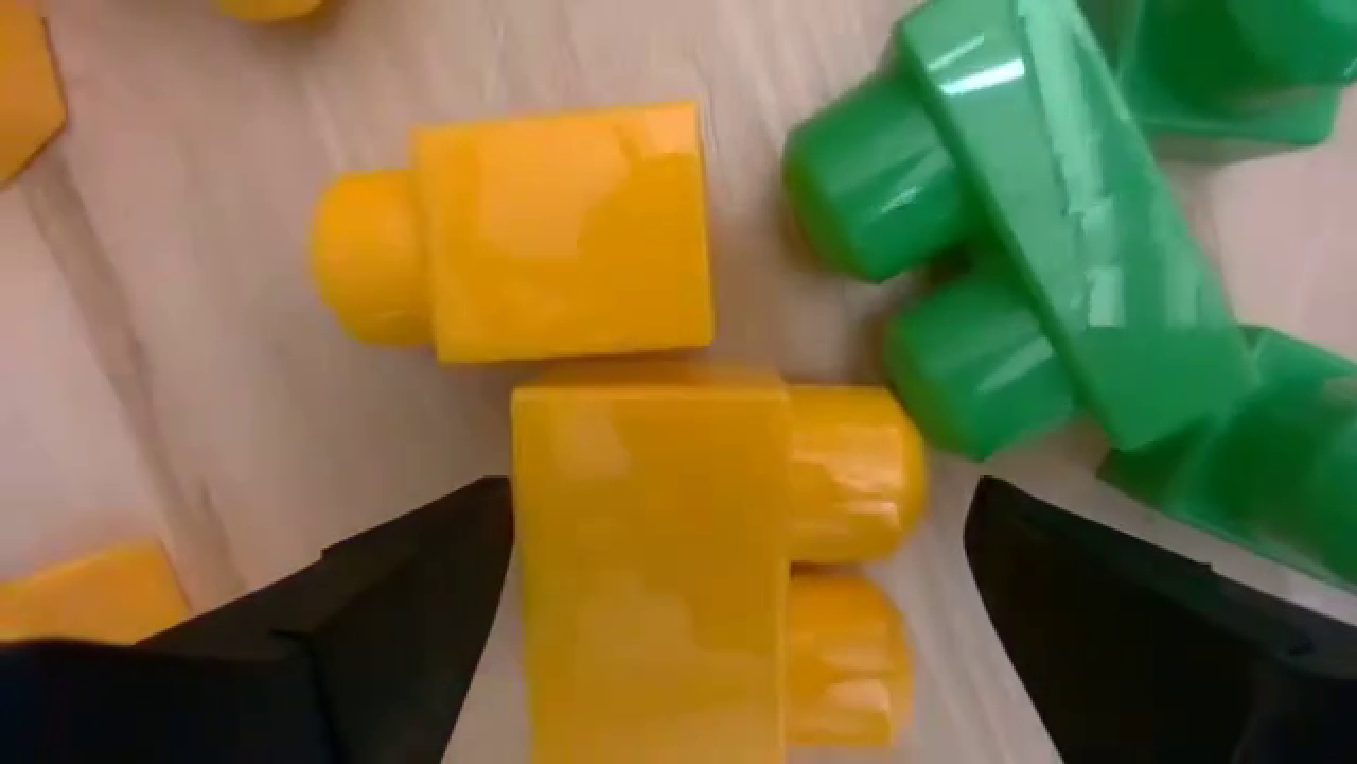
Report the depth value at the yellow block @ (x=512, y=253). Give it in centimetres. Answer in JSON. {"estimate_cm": 9.4}
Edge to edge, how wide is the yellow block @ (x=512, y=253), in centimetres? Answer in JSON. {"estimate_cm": 3.2}
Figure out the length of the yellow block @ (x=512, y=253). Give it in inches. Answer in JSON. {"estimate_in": 2.3}
